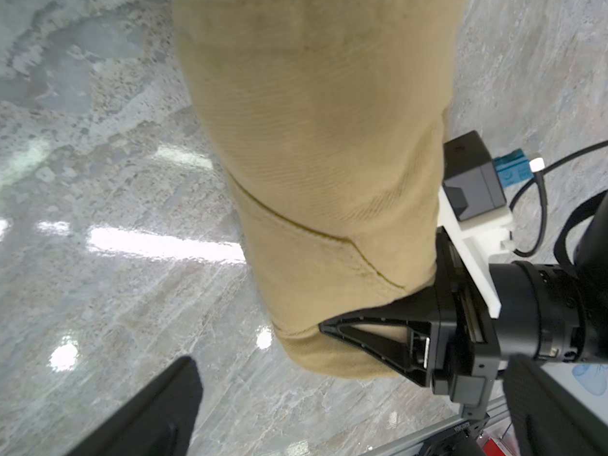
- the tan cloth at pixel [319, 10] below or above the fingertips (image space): above
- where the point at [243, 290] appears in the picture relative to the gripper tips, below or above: above
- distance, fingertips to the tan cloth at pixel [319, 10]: 8.8 cm
